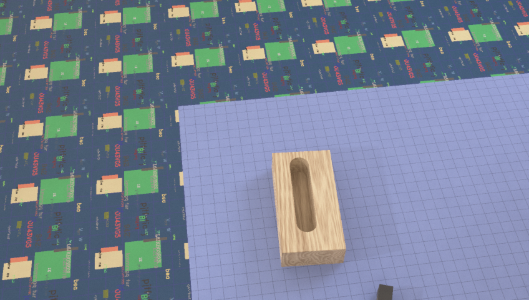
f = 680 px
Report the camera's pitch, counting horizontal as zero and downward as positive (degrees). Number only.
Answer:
53
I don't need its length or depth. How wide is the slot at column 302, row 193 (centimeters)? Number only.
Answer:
2.9
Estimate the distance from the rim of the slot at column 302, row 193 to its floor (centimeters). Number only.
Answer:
3.8
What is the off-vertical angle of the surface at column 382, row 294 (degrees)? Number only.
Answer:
90
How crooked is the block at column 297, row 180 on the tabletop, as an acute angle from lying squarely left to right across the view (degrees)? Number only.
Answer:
86
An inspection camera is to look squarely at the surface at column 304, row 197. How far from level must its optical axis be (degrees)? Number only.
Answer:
90
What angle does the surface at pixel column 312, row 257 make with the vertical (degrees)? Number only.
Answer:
0
